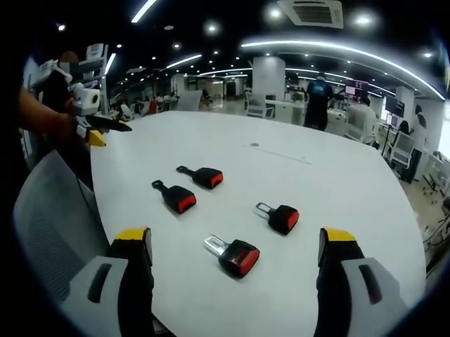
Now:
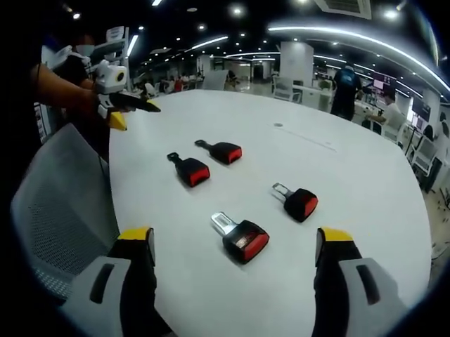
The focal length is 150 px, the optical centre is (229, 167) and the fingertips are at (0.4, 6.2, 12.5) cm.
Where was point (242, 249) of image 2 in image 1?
[238, 265]
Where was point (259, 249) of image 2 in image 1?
[253, 263]
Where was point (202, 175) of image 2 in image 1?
[189, 202]
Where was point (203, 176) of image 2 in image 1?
[190, 203]
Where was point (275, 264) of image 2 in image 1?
[268, 274]
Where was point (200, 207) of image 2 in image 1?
[190, 232]
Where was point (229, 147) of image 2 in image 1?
[211, 172]
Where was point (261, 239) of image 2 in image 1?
[253, 255]
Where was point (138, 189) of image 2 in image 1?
[127, 217]
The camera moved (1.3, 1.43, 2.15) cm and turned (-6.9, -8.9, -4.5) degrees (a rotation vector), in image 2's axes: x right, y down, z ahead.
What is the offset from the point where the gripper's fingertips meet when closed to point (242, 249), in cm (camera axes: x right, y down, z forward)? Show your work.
Match in image 1: (238, 265)
Lens distortion: too large to triangulate
Estimated depth ≈ 16.1 cm
Right of the camera ≈ 1.6 cm
Down from the camera ≈ 9.9 cm
From the fingertips = (right, down, depth) - fingertips = (1.6, 9.9, 16.1) - (0.4, 6.2, 12.5) = (1.2, 3.7, 3.6) cm
Between the fingers? no
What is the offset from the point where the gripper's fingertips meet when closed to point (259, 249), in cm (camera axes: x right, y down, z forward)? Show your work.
Match in image 1: (253, 263)
Lens distortion: too large to triangulate
Estimated depth ≈ 17.1 cm
Right of the camera ≈ 4.0 cm
Down from the camera ≈ 10.7 cm
From the fingertips = (right, down, depth) - fingertips = (4.0, 10.7, 17.1) - (0.4, 6.2, 12.5) = (3.6, 4.5, 4.6) cm
Between the fingers? no
